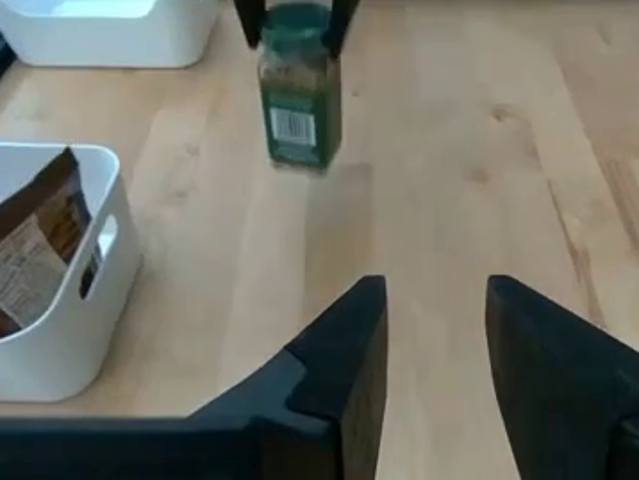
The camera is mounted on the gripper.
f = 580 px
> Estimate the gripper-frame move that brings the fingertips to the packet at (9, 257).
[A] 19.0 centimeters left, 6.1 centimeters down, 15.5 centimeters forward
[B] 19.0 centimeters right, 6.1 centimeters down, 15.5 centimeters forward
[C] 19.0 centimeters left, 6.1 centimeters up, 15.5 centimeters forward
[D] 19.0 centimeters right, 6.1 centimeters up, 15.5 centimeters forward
[A]
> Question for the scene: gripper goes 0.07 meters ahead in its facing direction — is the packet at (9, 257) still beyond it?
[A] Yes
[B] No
[A]
